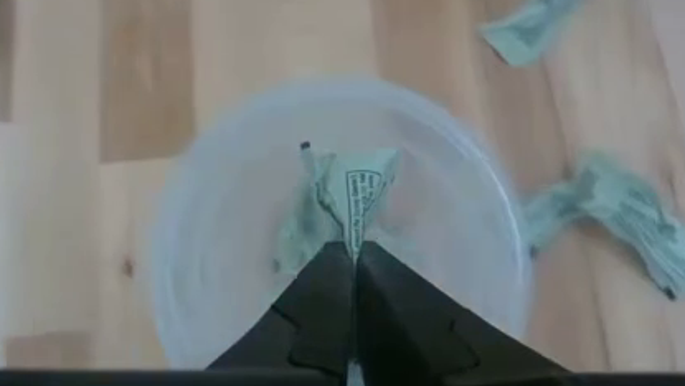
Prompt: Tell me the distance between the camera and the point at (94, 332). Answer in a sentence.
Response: The z-distance from the camera to the point at (94, 332) is 22.7 cm.

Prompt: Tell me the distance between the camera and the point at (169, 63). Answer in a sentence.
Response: The z-distance from the camera to the point at (169, 63) is 25.0 cm.

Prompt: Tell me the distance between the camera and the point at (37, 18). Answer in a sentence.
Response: The z-distance from the camera to the point at (37, 18) is 25.3 cm.

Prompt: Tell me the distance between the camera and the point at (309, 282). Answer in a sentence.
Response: The z-distance from the camera to the point at (309, 282) is 8.5 cm.

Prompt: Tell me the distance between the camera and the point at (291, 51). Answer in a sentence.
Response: The z-distance from the camera to the point at (291, 51) is 25.3 cm.

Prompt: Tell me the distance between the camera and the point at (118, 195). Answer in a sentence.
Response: The z-distance from the camera to the point at (118, 195) is 23.8 cm.

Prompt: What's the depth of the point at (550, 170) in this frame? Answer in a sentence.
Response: The camera's distance to the point at (550, 170) comes out to 24.5 cm.

